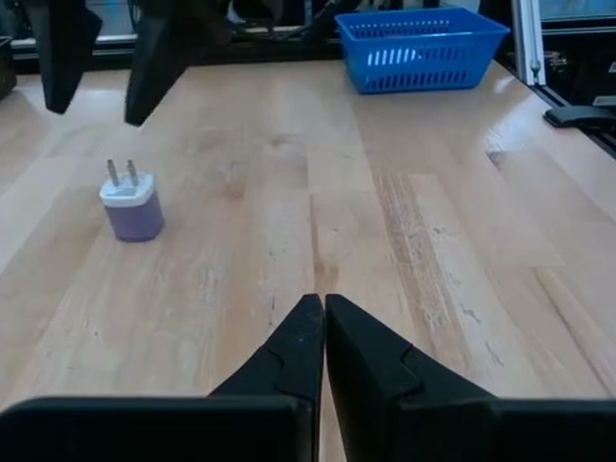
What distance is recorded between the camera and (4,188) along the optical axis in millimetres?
308

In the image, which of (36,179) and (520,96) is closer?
(36,179)

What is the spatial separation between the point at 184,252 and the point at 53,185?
0.14 meters

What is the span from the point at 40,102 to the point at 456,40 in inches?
17.45

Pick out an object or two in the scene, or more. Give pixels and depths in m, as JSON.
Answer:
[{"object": "small purple plug adapter", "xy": [132, 208], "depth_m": 0.240}]

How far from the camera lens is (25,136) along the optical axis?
0.38 meters

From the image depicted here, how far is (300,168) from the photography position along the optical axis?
32.3cm

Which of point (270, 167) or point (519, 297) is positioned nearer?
point (519, 297)

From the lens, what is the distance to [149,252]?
24.9 cm

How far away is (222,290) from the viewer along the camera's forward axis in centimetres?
22.5

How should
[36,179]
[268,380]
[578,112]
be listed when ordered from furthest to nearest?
1. [578,112]
2. [36,179]
3. [268,380]

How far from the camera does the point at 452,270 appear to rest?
236 millimetres

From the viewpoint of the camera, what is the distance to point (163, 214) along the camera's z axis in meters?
0.28

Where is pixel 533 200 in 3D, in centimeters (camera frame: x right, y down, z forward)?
(15.0, -2.0, 28.7)

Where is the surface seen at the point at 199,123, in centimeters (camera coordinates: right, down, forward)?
(-10.4, -10.2, 39.2)

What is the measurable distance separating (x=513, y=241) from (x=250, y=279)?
0.515 feet

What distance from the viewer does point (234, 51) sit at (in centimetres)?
51.7
